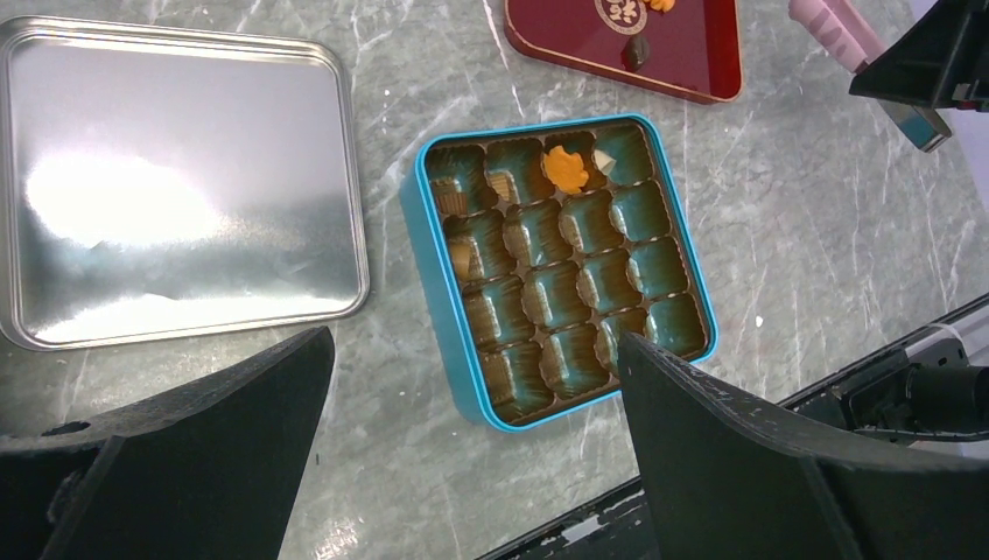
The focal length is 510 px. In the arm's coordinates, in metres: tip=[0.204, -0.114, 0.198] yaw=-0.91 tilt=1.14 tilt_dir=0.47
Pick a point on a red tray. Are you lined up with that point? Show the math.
Red tray: pixel (565, 32)
Spot straight below the gripper: (372, 369)
Offset right in the image ≈ 0.140 m
Offset up in the image ≈ 0.283 m
Image right, in the arm's axes = (cos(yaw), sin(yaw)) = (cos(-0.91), sin(-0.91)) = (0.614, -0.790)
Image up, in the arm's axes = (-sin(yaw), cos(yaw)) = (0.790, 0.614)
Move = offset right × image right + offset up × image up = 0.140 × (0.614, -0.790) + 0.283 × (0.790, 0.614) = (0.310, 0.063) m
Target = tip + move = (0.204, -0.114) + (0.310, 0.063) = (0.514, -0.051) m
Length of the move = √(0.310² + 0.063²) = 0.316 m
Lined up (within 0.02 m)? 0.316 ≥ 0.02, so no
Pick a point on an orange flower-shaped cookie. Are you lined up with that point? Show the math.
Orange flower-shaped cookie: pixel (568, 175)
Spot straight below the gripper: (372, 369)
Offset right in the image ≈ 0.124 m
Offset up in the image ≈ 0.139 m
Image right, in the arm's axes = (cos(yaw), sin(yaw)) = (cos(-0.91), sin(-0.91)) = (0.614, -0.790)
Image up, in the arm's axes = (-sin(yaw), cos(yaw)) = (0.790, 0.614)
Move = offset right × image right + offset up × image up = 0.124 × (0.614, -0.790) + 0.139 × (0.790, 0.614) = (0.186, -0.013) m
Target = tip + move = (0.204, -0.114) + (0.186, -0.013) = (0.390, -0.127) m
Length of the move = √(0.186² + (-0.013)²) = 0.186 m
Lined up (within 0.02 m)? 0.186 ≥ 0.02, so no
